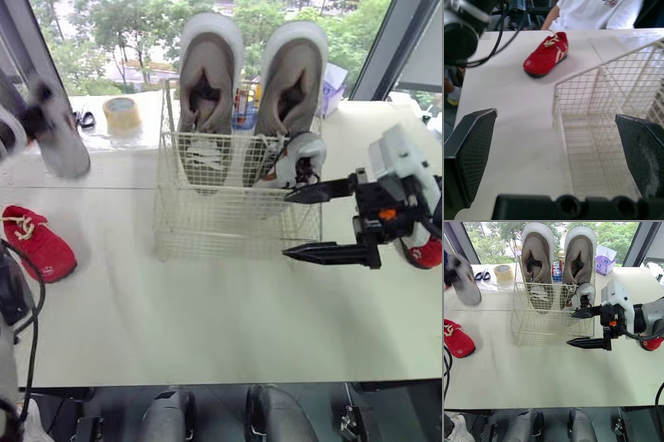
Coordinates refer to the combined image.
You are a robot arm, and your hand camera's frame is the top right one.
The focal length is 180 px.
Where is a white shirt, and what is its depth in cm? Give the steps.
Pixel: (595, 14)
Edge pixels: (547, 15), (637, 15)
Size in pixels = 637 - 547 = 90 px
Real size: about 45.7 cm
Depth = focal length * real size / size in pixels = 180 * 45.7 / 90 = 91.4 cm
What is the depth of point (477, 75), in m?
0.446
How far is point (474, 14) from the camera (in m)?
0.260
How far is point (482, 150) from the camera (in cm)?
7.8
